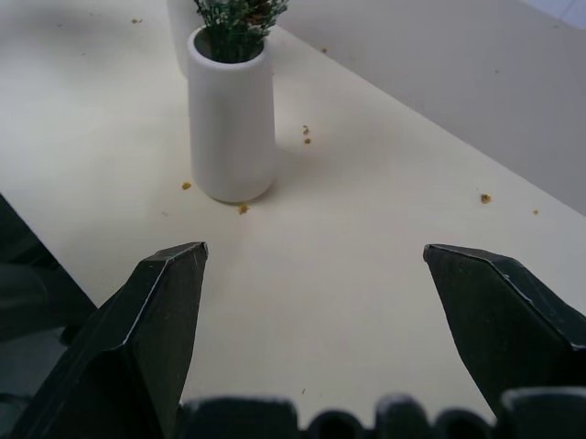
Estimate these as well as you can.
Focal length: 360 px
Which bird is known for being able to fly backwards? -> The hummingbird
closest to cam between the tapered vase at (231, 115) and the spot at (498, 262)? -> The spot at (498, 262).
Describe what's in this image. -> A wrist-camera view of a pale tabletop scattered with small brown crumbs, with a white cylindrical pot holding a green plant, another white object partly visible behind it, and open black gripper jaws in the foreground.
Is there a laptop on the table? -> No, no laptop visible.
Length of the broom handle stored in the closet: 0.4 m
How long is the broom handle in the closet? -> The broom handle is 0.4 m long.
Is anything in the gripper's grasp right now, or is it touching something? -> No, it looks empty.
